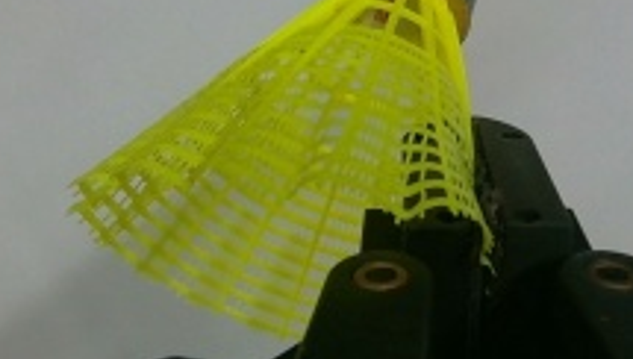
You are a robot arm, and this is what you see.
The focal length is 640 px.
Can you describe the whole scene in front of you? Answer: A bright yellow plastic shuttlecock is tilted so that its skirt flares out towards the lower left, with one edge of the skirt at the dark jaws of my gripper. The gripper fills the lower right and has copper-coloured rings on its black parts. Behind everything is a plain, pale grey surface, with a soft shadow towards the lower left.
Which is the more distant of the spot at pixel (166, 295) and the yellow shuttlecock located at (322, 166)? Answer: The spot at pixel (166, 295)
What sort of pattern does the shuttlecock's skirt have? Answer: An open grid, like netting.
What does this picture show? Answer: It shows a bright yellow shuttlecock at the black jaws of my gripper, against a plain grey surface.
